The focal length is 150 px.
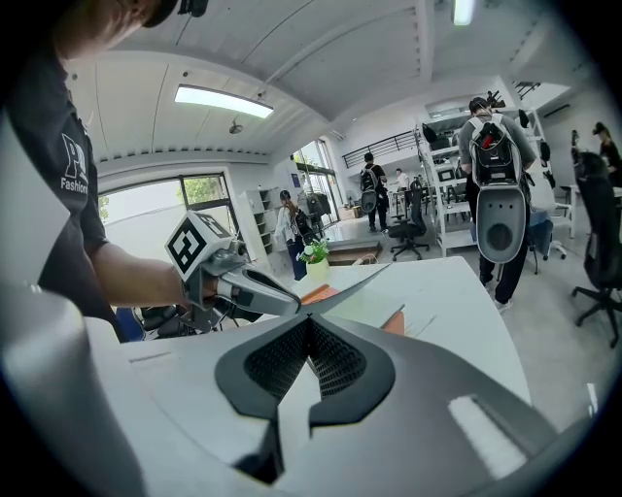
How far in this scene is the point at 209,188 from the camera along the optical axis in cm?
264.0

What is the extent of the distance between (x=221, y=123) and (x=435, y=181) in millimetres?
3248

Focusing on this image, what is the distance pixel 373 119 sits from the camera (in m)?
5.459

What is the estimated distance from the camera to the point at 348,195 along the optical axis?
581.6cm

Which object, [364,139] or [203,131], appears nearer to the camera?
[203,131]

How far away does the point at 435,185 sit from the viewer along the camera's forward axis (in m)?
1.511

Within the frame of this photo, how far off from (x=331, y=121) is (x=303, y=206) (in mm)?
2464

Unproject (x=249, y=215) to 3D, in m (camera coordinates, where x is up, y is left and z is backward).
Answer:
(0.548, 1.220, -2.691)

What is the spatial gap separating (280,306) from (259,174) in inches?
152.04

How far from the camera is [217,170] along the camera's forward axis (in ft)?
8.618

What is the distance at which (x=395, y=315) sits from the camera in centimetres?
23.5

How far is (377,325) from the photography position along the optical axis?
22.4 centimetres

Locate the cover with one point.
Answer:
(356, 284)

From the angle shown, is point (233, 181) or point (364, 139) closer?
point (233, 181)

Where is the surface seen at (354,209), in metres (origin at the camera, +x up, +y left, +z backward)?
(1.381, -1.697, -5.738)

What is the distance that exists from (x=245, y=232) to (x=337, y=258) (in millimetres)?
2031

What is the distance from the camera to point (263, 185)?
134.79 inches

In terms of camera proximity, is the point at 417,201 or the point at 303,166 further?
the point at 303,166
